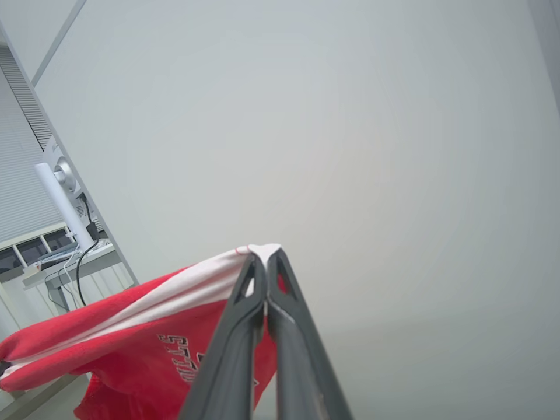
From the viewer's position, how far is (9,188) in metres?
1.56

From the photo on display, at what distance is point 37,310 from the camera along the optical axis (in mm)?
1542

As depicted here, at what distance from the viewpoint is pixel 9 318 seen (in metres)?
1.44

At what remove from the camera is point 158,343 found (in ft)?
0.48

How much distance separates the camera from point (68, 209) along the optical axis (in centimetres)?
88.2

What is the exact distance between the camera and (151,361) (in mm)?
154

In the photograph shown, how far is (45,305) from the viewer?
5.165 feet

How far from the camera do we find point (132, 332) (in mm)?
137
